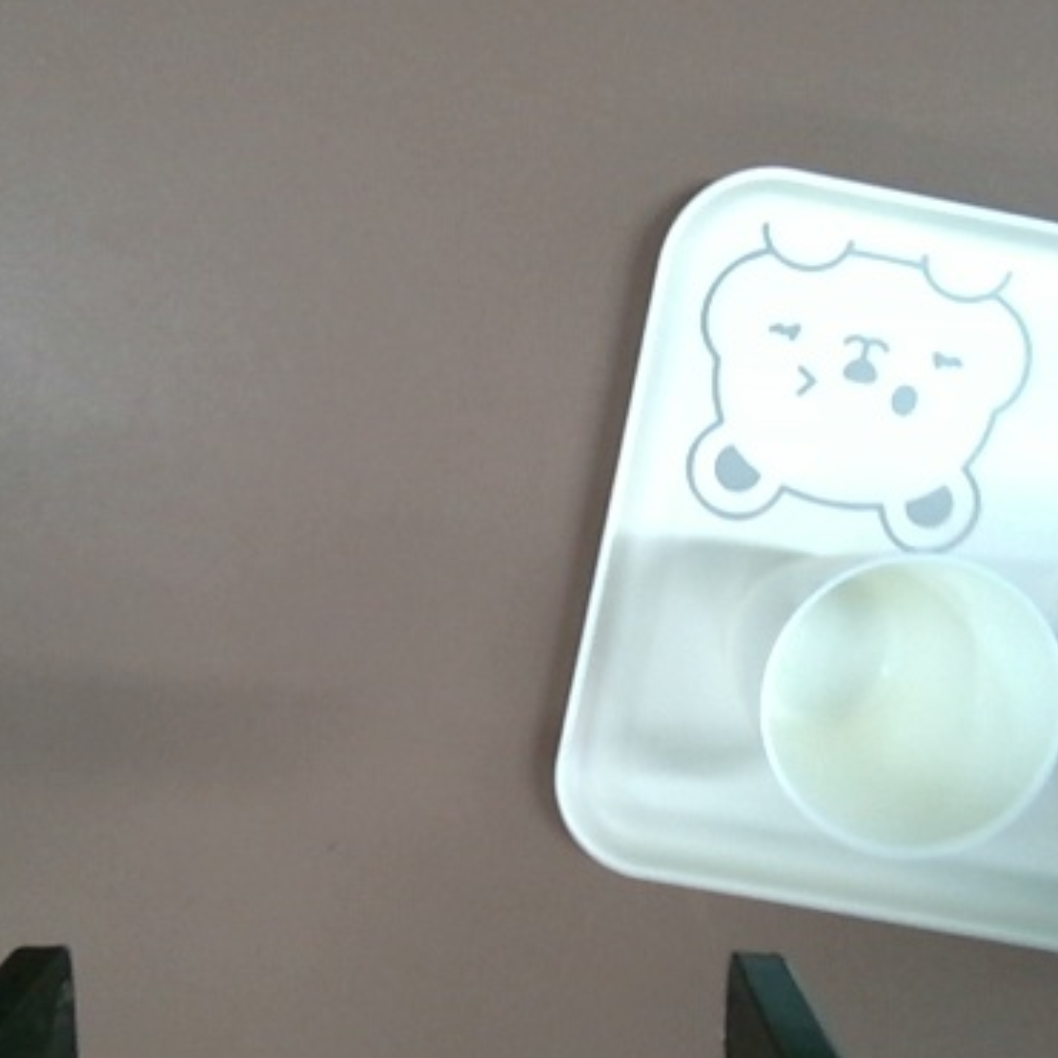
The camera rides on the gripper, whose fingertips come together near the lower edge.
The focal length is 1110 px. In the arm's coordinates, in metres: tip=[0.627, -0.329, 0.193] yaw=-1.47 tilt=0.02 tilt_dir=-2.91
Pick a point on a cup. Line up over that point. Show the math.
Cup: at (907, 673)
Going straight down, the gripper lands at: (436, 717)
Offset right in the picture ≈ 0.153 m
Offset up in the picture ≈ 0.012 m
Picture right, in the arm's axes = (cos(yaw), sin(yaw)) = (cos(-1.47), sin(-1.47)) = (0.101, -0.995)
Picture up, in the arm's axes = (-sin(yaw), cos(yaw)) = (0.995, 0.101)
Move = offset right × picture right + offset up × picture up = 0.153 × (0.101, -0.995) + 0.012 × (0.995, 0.101) = (0.027, -0.151) m
New position = tip + move = (0.627, -0.329) + (0.027, -0.151) = (0.654, -0.480) m
Distance to move = √(0.027² + (-0.151)²) = 0.153 m
Already lined up (within 0.02 m)? 0.153 ≥ 0.02, so no
